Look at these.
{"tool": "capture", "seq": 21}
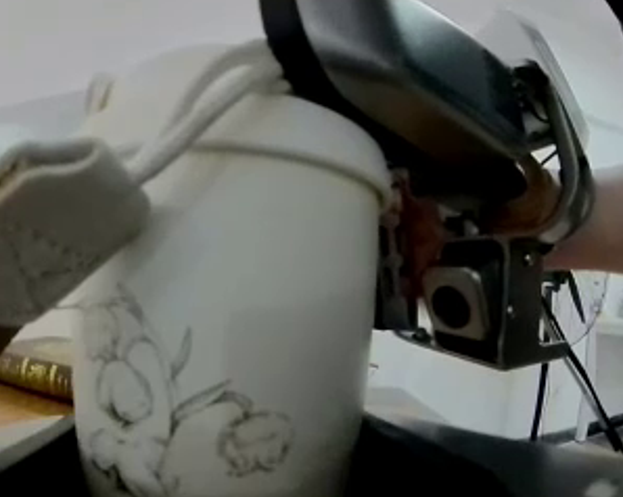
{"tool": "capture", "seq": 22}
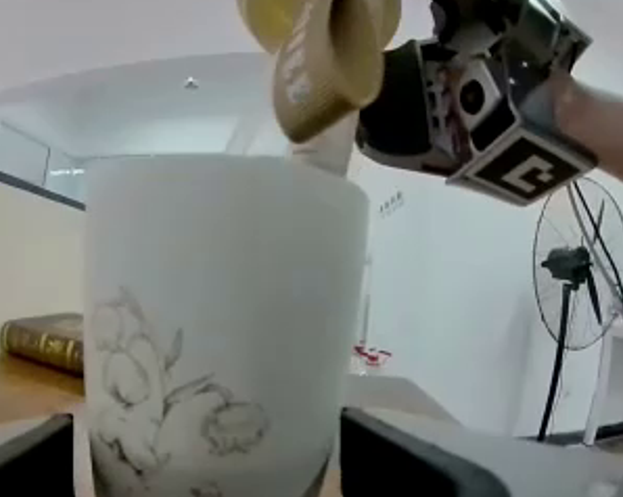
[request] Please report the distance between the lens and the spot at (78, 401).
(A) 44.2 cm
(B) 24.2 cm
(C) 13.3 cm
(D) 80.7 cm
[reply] B
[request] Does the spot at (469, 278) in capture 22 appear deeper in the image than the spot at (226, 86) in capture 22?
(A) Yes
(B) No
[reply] B
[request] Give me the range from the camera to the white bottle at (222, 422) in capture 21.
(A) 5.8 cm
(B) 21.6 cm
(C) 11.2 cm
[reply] A
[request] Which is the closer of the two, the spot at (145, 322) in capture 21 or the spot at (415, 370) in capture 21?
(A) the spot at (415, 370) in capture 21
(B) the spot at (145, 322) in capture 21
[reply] B
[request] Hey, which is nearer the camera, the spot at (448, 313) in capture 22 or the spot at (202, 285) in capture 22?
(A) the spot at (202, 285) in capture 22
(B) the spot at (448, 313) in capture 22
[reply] A
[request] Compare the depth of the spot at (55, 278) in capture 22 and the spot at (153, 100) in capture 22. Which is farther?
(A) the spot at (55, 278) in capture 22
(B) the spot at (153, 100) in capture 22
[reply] B
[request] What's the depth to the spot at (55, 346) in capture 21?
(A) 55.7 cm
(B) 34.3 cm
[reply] B
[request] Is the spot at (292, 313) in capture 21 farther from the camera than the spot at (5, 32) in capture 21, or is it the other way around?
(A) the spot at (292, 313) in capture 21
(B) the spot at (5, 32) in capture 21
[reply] B
